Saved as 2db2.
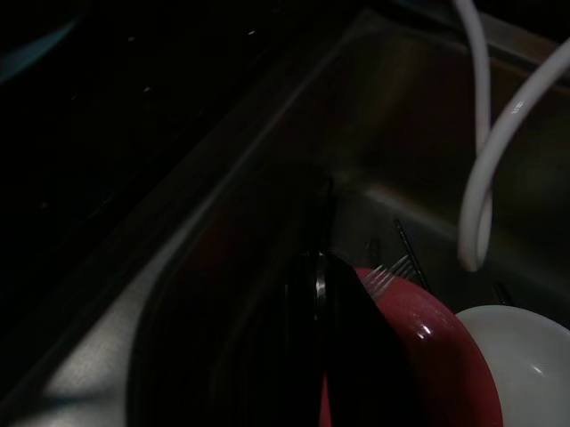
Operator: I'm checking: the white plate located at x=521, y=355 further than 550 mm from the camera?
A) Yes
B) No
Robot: B)
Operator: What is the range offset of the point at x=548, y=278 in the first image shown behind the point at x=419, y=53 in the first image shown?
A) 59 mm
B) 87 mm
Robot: B)
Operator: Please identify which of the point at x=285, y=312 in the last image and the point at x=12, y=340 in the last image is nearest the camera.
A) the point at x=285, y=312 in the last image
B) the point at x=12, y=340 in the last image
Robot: A)
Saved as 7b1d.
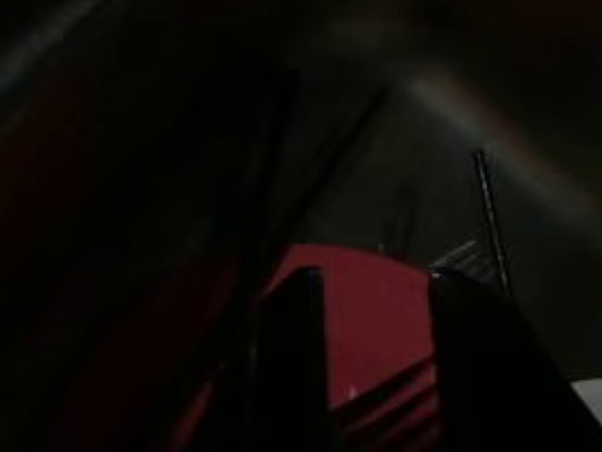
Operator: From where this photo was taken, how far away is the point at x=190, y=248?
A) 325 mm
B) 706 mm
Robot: A)
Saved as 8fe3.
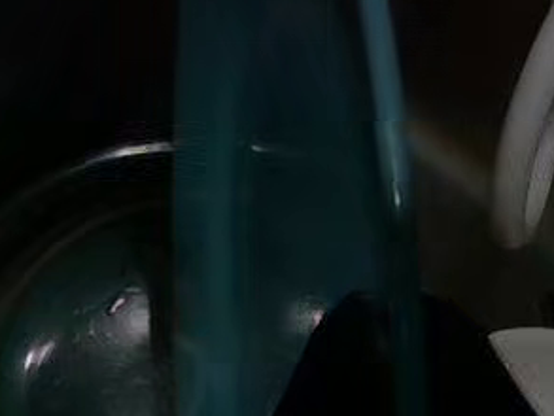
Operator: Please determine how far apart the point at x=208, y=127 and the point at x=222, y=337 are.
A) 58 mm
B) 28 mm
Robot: A)
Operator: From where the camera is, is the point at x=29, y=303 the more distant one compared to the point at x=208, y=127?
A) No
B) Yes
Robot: B)
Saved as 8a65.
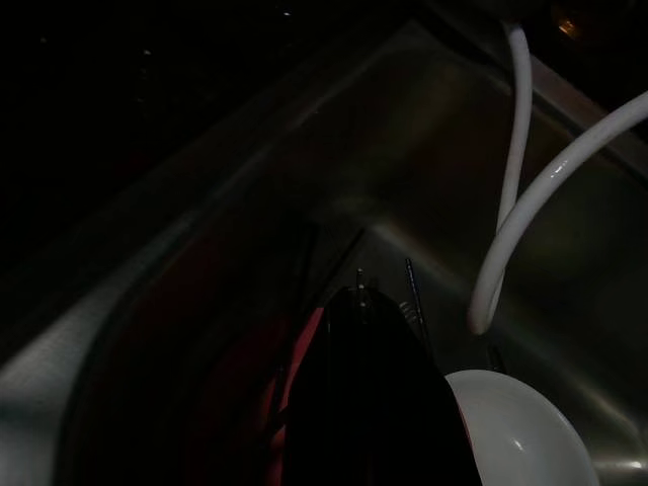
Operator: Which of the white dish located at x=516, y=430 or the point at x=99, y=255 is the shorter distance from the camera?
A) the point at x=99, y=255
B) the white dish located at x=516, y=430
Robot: A)
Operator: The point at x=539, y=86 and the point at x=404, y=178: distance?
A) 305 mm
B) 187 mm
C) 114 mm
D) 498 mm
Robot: C)
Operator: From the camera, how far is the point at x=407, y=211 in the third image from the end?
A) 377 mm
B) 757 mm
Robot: A)
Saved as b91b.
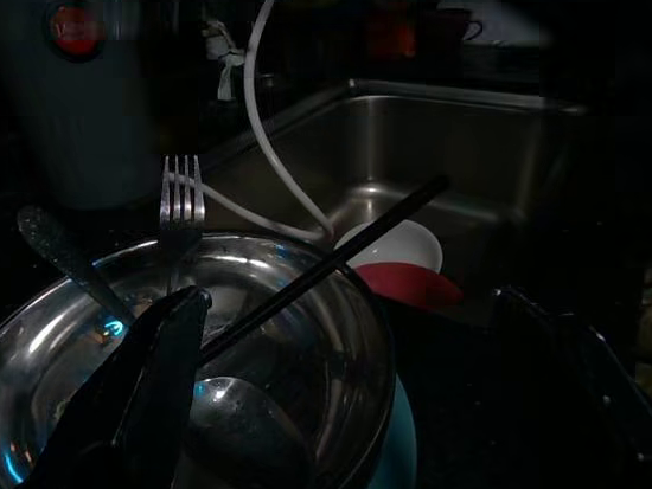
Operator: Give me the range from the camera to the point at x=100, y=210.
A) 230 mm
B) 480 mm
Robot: B)
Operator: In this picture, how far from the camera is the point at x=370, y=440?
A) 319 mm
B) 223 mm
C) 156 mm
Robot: C)
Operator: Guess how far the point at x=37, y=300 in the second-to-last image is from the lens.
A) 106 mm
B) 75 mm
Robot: A)
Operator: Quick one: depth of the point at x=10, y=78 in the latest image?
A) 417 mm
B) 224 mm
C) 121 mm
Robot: A)
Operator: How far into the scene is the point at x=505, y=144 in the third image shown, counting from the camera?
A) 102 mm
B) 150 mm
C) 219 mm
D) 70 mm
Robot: B)
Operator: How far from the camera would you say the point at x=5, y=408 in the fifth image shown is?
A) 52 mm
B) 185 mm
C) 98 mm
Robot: B)
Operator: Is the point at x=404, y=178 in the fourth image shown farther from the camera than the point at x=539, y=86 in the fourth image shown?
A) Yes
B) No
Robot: A)
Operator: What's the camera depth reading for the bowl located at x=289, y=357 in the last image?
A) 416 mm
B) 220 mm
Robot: B)
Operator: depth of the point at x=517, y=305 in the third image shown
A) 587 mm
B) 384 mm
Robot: B)
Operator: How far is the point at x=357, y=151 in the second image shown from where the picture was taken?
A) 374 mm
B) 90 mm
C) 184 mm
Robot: A)
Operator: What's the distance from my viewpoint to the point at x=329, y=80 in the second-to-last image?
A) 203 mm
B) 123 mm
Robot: A)
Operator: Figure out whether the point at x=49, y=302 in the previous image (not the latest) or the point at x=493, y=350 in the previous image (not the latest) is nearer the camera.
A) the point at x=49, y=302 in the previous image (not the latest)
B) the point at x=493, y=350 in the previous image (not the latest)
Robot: A)
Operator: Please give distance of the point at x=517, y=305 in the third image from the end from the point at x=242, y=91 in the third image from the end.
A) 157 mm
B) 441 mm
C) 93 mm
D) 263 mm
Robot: D)
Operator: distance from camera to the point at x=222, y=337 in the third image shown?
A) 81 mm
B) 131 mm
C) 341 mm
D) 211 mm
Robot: D)
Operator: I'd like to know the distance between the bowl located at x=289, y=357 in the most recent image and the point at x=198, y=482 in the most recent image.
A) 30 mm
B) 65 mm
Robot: B)
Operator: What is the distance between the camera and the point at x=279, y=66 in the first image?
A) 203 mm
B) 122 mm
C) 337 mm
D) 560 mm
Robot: A)
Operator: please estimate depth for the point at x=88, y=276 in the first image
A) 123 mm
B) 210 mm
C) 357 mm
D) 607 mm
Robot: A)
